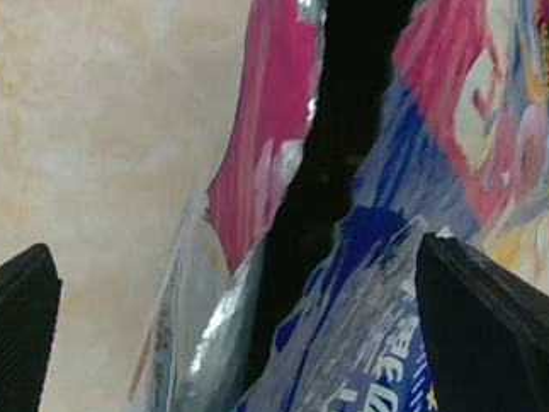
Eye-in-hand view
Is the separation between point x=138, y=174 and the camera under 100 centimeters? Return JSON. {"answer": true}
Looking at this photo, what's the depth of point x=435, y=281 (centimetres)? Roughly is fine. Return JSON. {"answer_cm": 14}
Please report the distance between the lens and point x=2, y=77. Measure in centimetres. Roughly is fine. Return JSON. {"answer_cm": 50}
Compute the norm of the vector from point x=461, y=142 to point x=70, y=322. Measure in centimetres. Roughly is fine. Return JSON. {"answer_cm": 35}
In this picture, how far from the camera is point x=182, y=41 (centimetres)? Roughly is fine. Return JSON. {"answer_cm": 48}
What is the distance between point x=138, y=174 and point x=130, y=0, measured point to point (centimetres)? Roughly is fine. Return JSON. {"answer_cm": 13}
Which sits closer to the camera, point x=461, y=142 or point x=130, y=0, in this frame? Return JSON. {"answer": "point x=461, y=142"}
